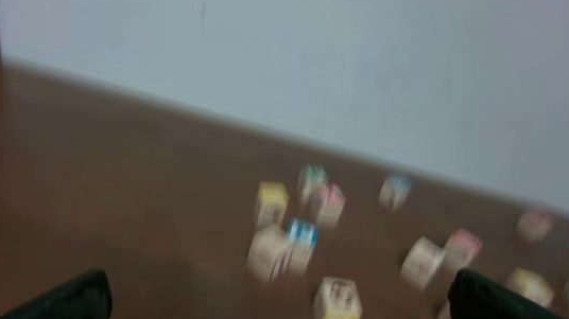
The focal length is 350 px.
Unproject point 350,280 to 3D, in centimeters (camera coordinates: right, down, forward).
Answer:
(6.8, 12.4, 35.2)

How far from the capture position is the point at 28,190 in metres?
0.34

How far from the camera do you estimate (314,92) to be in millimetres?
588

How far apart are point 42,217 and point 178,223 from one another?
0.12 meters

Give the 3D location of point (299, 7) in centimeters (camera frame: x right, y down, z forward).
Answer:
(2.3, -23.2, 53.2)

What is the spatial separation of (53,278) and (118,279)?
0.05 metres

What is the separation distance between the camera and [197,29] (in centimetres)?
55.5

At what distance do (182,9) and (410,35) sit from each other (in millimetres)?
359

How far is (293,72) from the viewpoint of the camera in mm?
576

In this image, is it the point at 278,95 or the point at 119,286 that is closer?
the point at 119,286

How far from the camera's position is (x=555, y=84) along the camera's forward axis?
1.827 ft

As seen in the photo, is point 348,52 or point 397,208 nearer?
point 397,208

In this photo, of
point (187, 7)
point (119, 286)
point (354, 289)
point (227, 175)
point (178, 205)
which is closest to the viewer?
point (119, 286)

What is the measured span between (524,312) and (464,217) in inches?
20.74

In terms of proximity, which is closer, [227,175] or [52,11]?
[227,175]

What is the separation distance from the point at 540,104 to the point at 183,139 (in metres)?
0.58

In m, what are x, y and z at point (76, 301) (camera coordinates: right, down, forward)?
(-0.050, 0.034, 0.080)

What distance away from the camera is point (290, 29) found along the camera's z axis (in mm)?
546

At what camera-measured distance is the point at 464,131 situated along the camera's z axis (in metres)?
0.60

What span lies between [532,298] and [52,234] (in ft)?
1.58

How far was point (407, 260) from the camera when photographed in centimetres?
37.8

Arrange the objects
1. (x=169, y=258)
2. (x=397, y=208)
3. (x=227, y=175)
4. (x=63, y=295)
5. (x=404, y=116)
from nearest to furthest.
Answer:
(x=63, y=295), (x=169, y=258), (x=227, y=175), (x=397, y=208), (x=404, y=116)

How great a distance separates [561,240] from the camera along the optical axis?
55.7 centimetres
